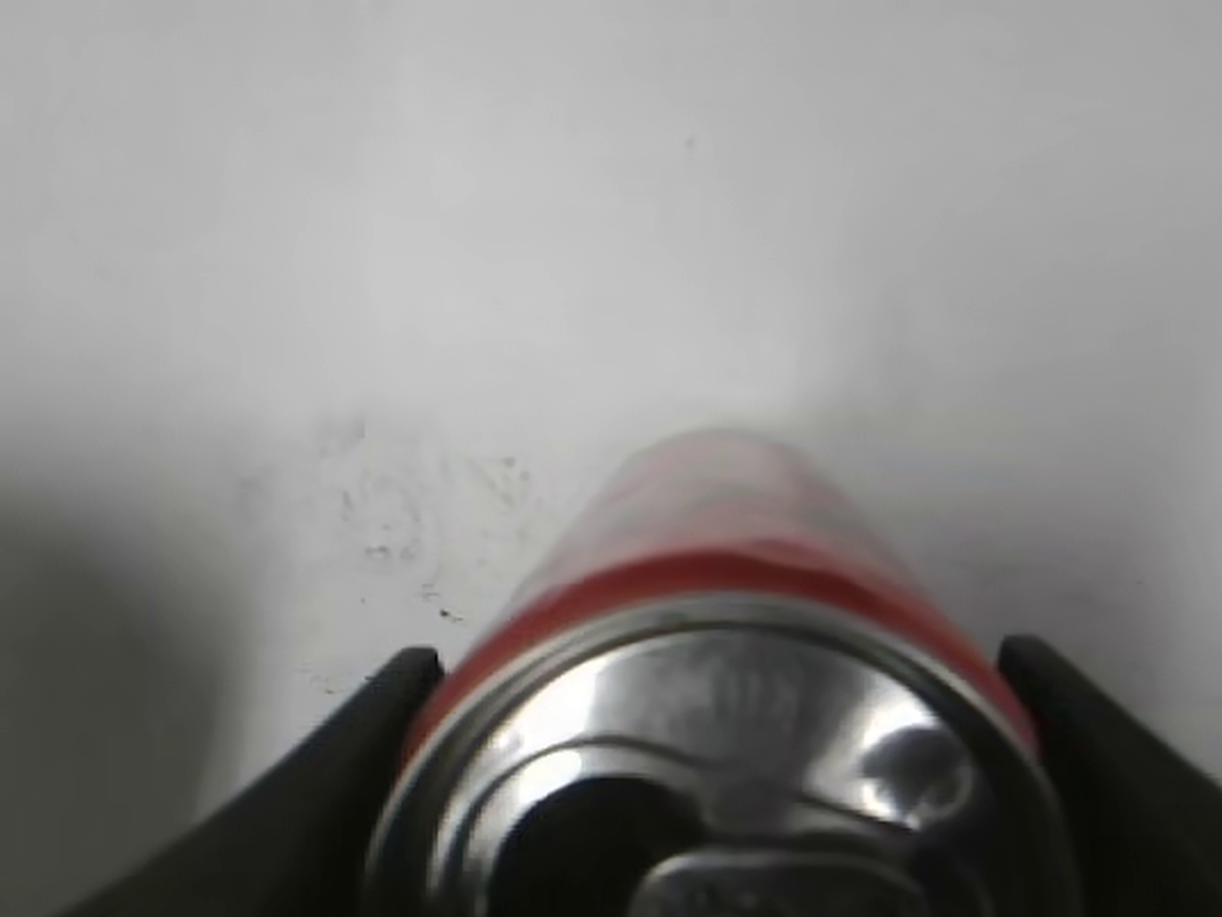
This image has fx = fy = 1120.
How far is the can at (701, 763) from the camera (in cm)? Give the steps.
True size ≈ 4.8 cm
Endpoints: (409, 763), (1036, 763)
Size in the image = 1036 − 409 = 627 px
Depth = focal length × true size ÷ size in the image = 1120 × 4.8 ÷ 627 = 8.6 cm
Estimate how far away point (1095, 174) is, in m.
0.226
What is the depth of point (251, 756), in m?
0.242
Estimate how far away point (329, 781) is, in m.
0.089
